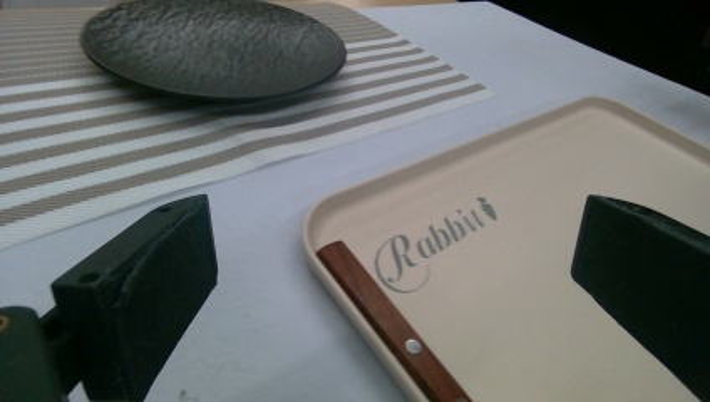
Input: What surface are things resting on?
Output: A table with a white covering
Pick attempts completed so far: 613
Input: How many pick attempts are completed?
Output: 613 pick attempts
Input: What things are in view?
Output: Dark plate, striped placemat, cream tray, wooden handle, gripper fingers
Input: Out of the knife at pixel x=394, y=332 and the cream tray at pixel x=538, y=168, which one is the farther away?
Output: the cream tray
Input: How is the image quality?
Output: The image is a little soft and grainy, with muted lighting.
